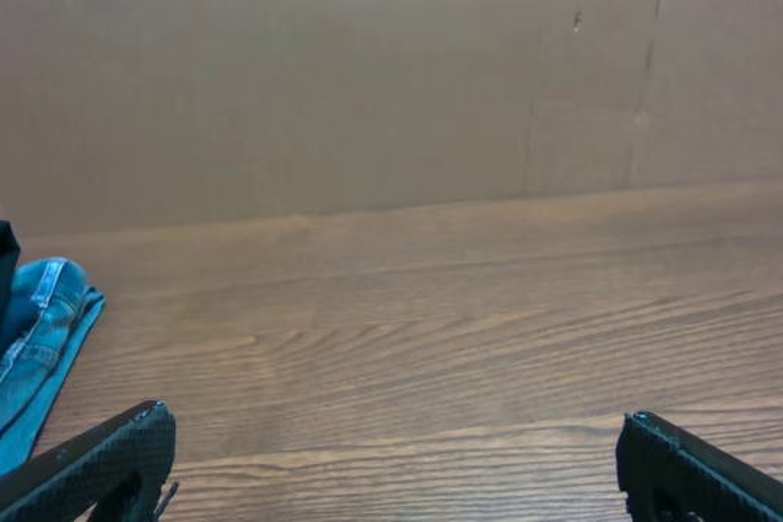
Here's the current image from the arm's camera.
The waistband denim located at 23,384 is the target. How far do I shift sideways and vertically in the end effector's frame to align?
The gripper should go 259 mm left and 146 mm down.
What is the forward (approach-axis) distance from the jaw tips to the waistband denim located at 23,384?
It's 180 mm.
